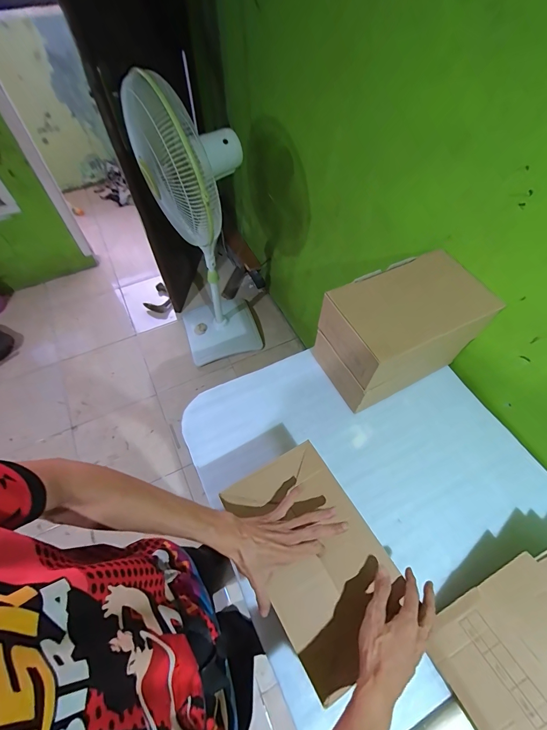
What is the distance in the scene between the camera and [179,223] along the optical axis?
44.31 inches

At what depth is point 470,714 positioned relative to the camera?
0.505 meters

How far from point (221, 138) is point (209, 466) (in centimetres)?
90.4

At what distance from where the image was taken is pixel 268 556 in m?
0.481

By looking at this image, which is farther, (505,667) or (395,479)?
(395,479)

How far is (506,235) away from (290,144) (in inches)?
35.87

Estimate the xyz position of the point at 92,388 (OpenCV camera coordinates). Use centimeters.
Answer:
(-96.8, 12.5, 175.7)

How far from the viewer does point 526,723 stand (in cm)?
47.7

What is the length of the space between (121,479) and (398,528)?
0.542 metres

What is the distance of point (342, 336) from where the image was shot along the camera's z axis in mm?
694

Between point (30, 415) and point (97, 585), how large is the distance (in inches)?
70.31

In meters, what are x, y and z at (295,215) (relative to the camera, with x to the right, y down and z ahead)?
(0.098, -0.671, 1.473)

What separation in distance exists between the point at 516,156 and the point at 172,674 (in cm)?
87.5

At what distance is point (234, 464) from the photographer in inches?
28.49

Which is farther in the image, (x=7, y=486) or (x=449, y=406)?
(x=449, y=406)

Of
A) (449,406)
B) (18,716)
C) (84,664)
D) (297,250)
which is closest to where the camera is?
(18,716)

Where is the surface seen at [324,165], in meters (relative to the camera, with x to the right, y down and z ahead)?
(0.180, -0.701, 1.153)

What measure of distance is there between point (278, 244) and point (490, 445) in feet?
4.492

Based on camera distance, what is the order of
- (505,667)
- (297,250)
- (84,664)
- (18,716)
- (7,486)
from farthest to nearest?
(297,250)
(505,667)
(7,486)
(84,664)
(18,716)

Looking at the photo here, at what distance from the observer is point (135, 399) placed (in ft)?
5.639

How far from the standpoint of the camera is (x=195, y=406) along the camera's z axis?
780mm

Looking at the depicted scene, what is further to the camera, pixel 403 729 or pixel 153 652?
pixel 403 729

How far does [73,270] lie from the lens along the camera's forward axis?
2.247 meters
